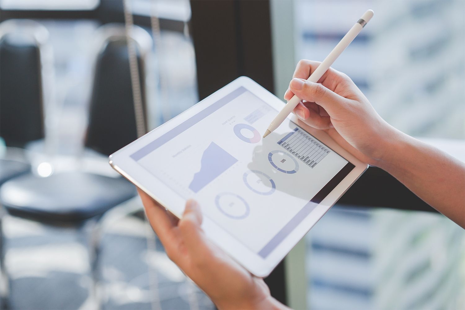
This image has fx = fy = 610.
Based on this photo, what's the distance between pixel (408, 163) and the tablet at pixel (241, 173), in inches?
7.5 in.
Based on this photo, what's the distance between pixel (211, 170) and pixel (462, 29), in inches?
17.9 in.
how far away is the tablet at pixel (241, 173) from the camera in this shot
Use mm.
599 mm.
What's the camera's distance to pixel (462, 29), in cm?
83.7 cm.
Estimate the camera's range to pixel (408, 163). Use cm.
65.8 cm.
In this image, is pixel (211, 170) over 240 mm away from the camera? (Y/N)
Y.
